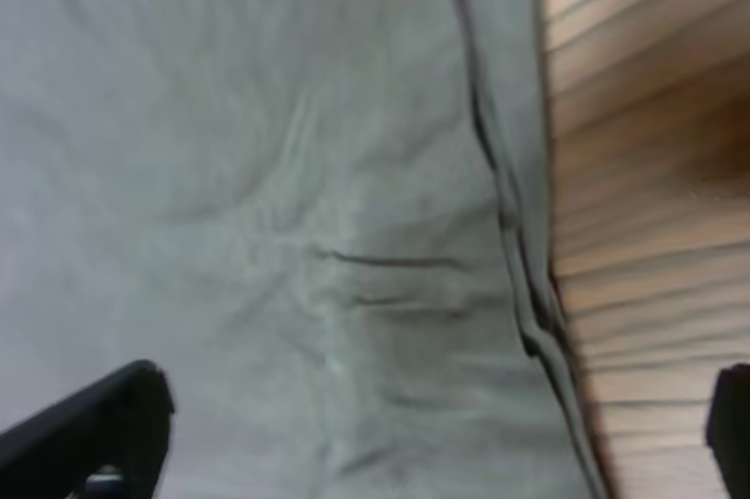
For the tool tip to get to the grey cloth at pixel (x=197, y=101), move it 71 mm to the left, 17 mm up and 97 mm forward.
